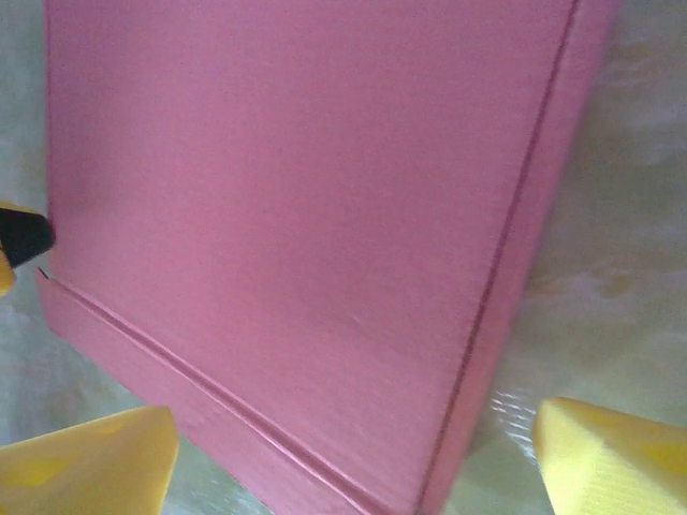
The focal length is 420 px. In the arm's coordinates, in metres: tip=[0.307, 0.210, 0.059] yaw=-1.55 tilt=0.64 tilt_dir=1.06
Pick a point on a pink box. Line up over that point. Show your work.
Pink box: pixel (302, 188)
Going straight down, the gripper lands at: (414, 372)
Error right in the picture ≈ -0.037 m
Error up in the picture ≈ 0.054 m
Picture right, in the arm's axes = (cos(yaw), sin(yaw)) = (cos(-1.55), sin(-1.55)) = (0.021, -1.000)
Picture up, in the arm's axes = (-sin(yaw), cos(yaw)) = (1.000, 0.021)
Move = error right × picture right + error up × picture up = -0.037 × (0.021, -1.000) + 0.054 × (1.000, 0.021) = (0.053, 0.038) m
New position = tip + move = (0.307, 0.210) + (0.053, 0.038) = (0.360, 0.248) m
Length of the move = √(0.053² + 0.038²) = 0.065 m
Already lined up (within 0.02 m)? 0.065 ≥ 0.02, so no
